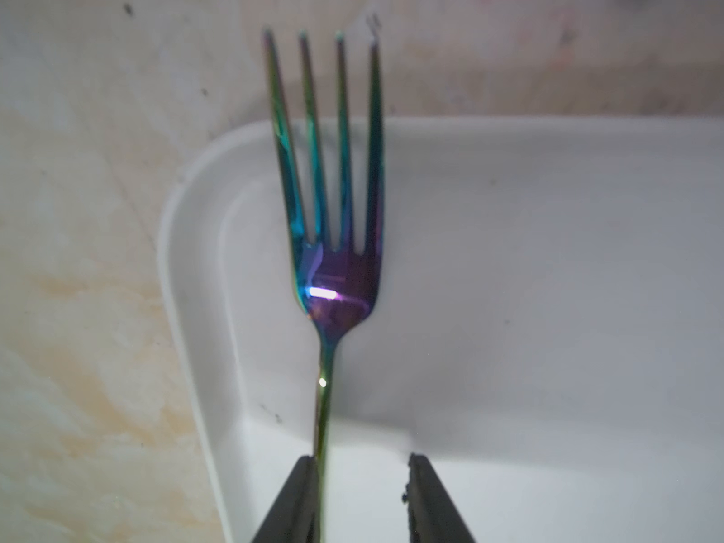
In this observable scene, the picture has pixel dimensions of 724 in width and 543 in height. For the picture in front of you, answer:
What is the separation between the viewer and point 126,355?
9.8 centimetres

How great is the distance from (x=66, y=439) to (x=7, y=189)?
0.093 meters

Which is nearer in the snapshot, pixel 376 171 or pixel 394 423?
pixel 376 171

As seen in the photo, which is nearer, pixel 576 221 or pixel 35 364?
pixel 576 221

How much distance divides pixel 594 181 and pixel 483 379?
49 mm

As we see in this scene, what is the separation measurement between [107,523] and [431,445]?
0.529 feet

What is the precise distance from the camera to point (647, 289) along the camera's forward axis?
67mm

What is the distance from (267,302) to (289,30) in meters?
0.056

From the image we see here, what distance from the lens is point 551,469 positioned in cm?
8.8

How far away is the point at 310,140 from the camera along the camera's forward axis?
0.219 feet

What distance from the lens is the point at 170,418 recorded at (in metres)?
0.106

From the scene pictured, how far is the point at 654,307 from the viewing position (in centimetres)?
6.8

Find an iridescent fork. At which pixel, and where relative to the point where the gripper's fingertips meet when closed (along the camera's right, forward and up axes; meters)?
(335,282), offset (-0.013, -0.019, 0.050)

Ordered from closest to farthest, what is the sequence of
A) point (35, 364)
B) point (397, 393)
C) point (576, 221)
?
point (576, 221) → point (397, 393) → point (35, 364)

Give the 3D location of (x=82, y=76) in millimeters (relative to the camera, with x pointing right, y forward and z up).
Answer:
(-62, 69, 40)

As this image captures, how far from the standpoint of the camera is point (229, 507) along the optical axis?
119mm

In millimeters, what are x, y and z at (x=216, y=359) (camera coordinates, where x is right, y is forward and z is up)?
(-43, 92, -25)

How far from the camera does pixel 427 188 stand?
6.6cm
